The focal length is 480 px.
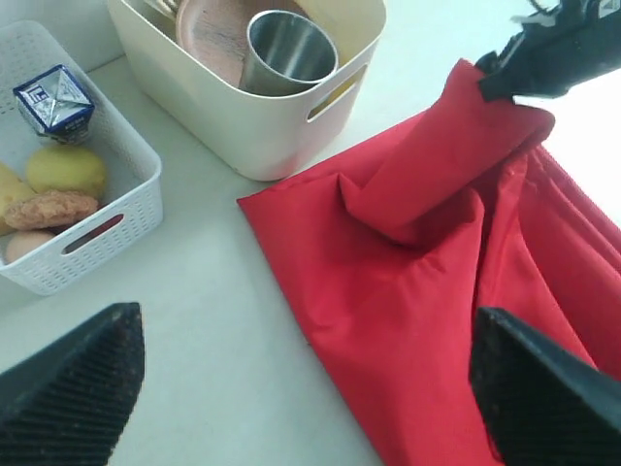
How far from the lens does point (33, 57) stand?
459 mm

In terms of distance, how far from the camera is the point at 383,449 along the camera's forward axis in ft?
1.220

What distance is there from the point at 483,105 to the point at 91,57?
1.355 ft

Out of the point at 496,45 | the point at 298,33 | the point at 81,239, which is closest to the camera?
the point at 81,239

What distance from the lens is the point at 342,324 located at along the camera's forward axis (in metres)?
0.422

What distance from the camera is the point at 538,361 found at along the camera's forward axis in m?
0.090

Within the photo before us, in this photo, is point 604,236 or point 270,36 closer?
point 270,36

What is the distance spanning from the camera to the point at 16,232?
413 millimetres

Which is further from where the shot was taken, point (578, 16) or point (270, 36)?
point (270, 36)

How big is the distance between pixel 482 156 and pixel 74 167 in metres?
0.333

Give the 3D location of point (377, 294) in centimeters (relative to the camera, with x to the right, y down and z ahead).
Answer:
(6.2, 7.5, 43.0)

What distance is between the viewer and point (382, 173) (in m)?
0.414

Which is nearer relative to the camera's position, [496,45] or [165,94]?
[165,94]

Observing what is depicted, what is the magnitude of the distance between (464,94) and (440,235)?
0.558 ft

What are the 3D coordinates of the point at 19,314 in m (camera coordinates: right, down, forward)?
(-0.241, 0.086, 0.403)

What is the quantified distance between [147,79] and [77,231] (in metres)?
0.196

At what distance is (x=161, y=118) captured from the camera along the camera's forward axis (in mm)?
514

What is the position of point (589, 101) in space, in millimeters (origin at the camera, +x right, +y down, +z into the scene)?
(347, -136, 597)

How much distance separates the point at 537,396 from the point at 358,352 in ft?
1.071

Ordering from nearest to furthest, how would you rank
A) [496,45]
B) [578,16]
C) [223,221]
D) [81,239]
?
1. [578,16]
2. [81,239]
3. [223,221]
4. [496,45]

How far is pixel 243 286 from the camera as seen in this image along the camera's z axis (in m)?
0.436

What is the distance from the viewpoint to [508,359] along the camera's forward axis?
99 millimetres

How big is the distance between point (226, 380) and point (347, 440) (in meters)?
0.109
